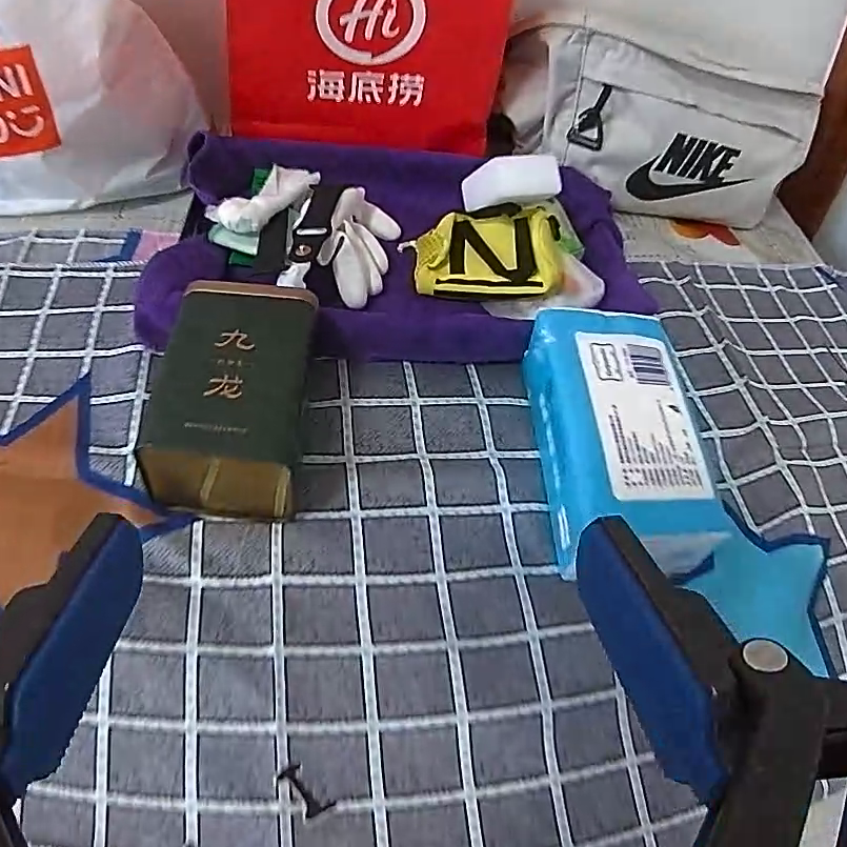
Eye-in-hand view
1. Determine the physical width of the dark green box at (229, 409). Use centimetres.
8 cm
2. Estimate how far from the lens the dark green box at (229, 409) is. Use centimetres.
31 cm
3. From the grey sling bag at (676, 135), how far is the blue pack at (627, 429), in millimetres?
334 mm
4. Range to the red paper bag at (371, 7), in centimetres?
45 cm
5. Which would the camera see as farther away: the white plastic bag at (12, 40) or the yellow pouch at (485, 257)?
The yellow pouch
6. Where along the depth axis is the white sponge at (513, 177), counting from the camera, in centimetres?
43 cm
